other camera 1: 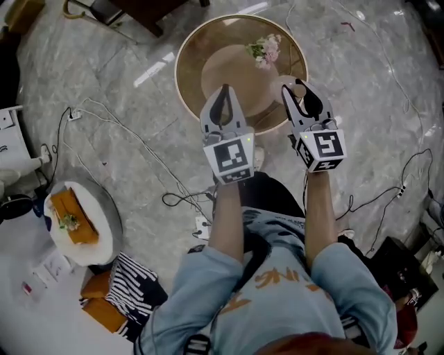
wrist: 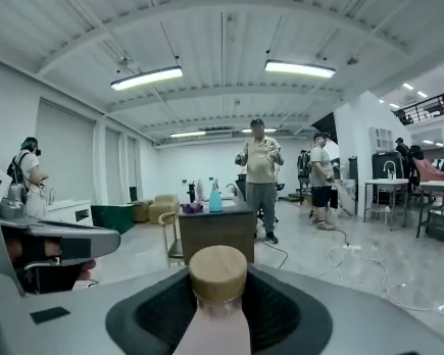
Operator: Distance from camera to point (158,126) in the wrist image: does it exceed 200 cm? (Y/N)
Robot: Y
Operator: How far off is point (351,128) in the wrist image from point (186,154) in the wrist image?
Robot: Approx. 472 cm
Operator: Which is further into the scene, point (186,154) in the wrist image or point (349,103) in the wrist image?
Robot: Point (186,154) in the wrist image
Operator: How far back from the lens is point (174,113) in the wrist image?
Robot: Approx. 395 cm
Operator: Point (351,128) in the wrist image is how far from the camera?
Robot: Approx. 296 cm
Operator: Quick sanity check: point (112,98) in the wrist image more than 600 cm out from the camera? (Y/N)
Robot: N
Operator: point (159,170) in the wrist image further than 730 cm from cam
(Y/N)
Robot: N
